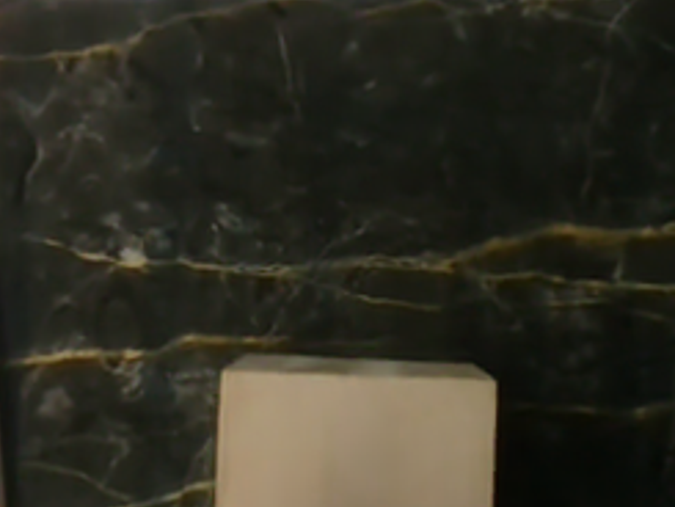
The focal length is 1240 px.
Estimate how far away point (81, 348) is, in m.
0.321
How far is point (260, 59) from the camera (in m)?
0.323
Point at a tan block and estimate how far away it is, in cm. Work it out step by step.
Position in the image: (354, 439)
Opposite edges: (219, 466), (492, 480)
Size in the image = sqrt((492 - 219)^2 + (480 - 466)^2) = 273 px
Real size: about 5.7 cm
Distance = focal length * real size / size in the image = 1240 * 5.7 / 273 = 25.9 cm
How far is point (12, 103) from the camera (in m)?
0.323
